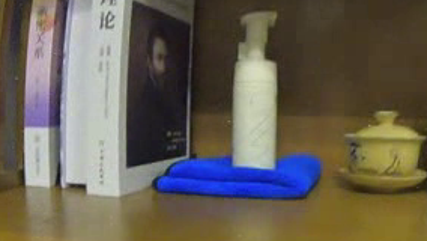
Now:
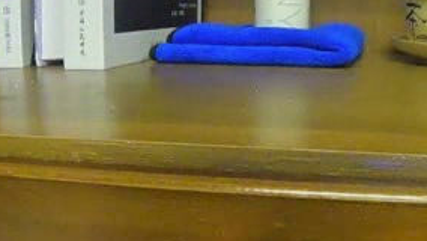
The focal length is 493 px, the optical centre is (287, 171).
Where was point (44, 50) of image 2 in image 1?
[68, 175]
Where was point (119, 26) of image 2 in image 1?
[129, 162]
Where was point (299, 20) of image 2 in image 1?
[267, 159]
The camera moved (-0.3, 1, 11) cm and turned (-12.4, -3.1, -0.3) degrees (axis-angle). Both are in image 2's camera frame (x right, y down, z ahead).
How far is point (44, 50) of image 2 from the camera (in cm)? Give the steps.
Same point in image 1: (68, 175)
Lens distortion: too large to triangulate
Depth: about 32.5 cm
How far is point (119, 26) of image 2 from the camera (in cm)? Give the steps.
Same point in image 1: (129, 162)
Lens distortion: too large to triangulate
Depth: about 30.9 cm
